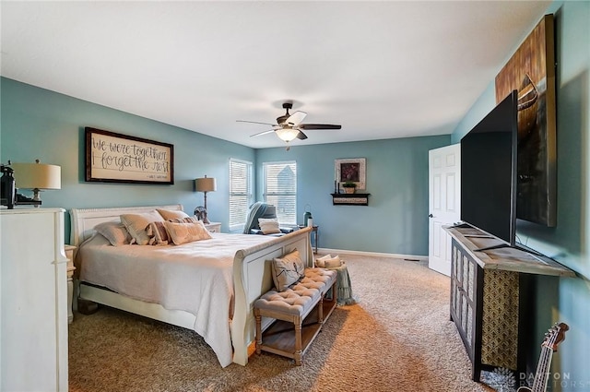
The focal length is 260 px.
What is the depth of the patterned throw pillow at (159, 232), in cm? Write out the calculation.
Endpoints: (147, 233), (168, 233)
True size ≈ 24.2 cm
Size in pixels = 168 - 147 = 21 px
Distance = focal length · true size / size in pixels = 260 · 24.2 / 21 = 299.6 cm
